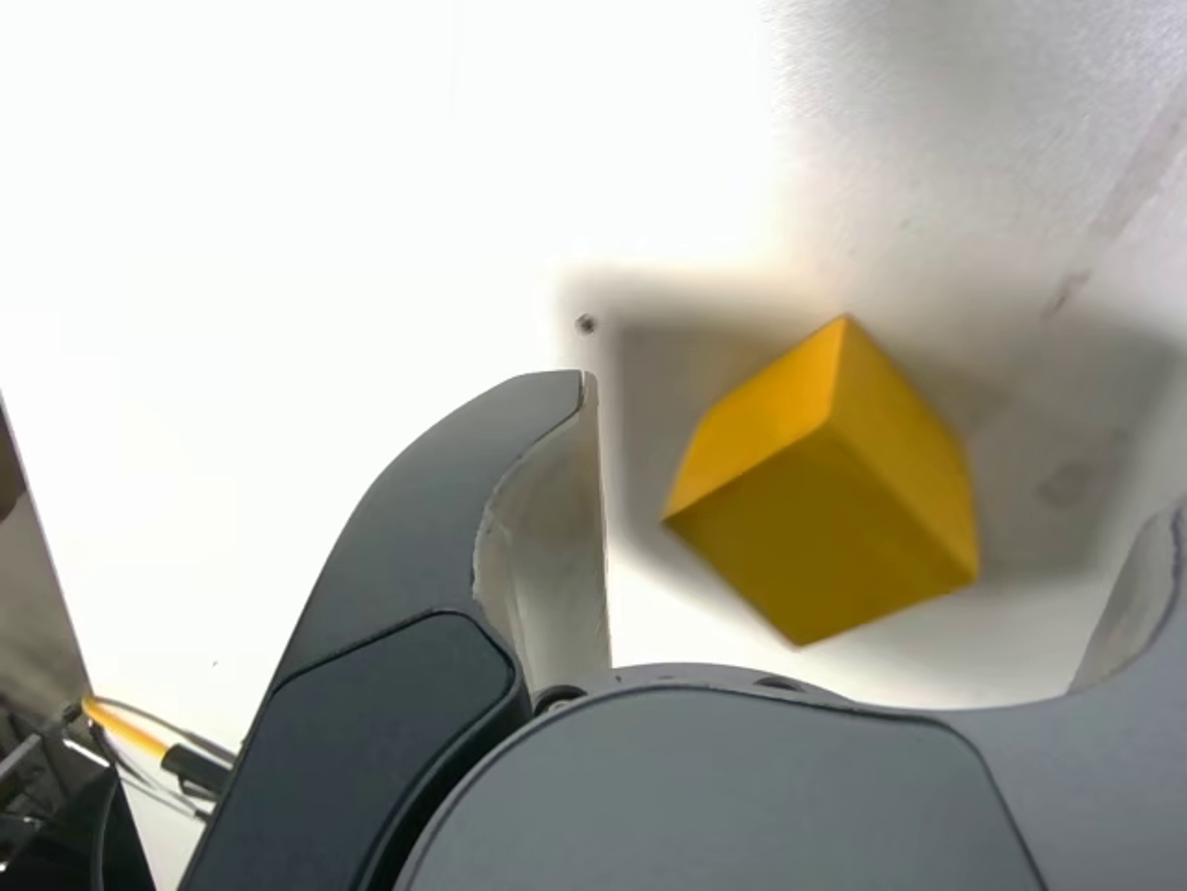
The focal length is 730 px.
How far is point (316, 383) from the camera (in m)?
0.209
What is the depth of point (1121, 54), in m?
0.110
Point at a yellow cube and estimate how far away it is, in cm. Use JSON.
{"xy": [822, 490], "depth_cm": 12.4}
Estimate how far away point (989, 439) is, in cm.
15.1
